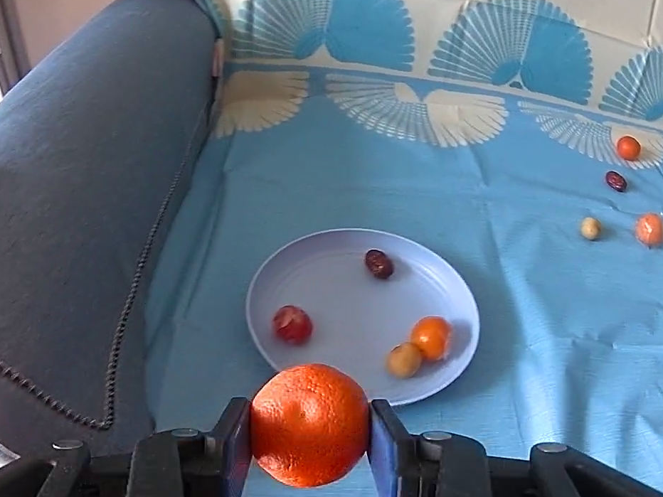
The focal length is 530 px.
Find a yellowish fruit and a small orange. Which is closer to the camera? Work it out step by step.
Yellowish fruit: pixel (405, 358), depth ≈ 41.0 cm
Small orange: pixel (310, 422), depth ≈ 13.4 cm
Comparison: 13.4 < 41.0
Answer: small orange
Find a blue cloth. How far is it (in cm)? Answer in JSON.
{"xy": [590, 329], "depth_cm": 45.9}
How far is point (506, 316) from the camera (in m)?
0.47
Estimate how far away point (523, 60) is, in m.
0.72
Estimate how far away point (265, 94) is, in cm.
73.0
